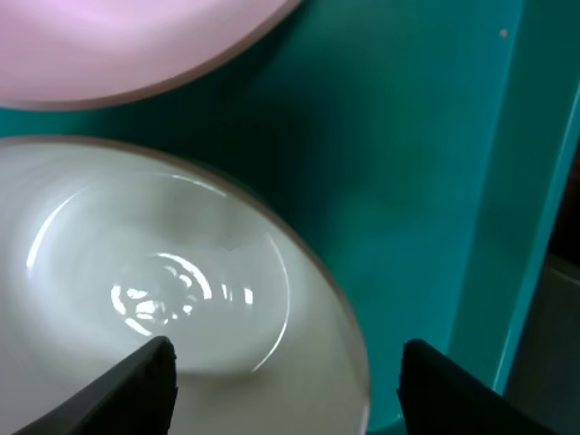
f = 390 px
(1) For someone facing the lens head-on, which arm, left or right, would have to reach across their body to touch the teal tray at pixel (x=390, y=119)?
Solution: right
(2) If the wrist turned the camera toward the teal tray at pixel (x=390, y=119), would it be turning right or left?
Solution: right
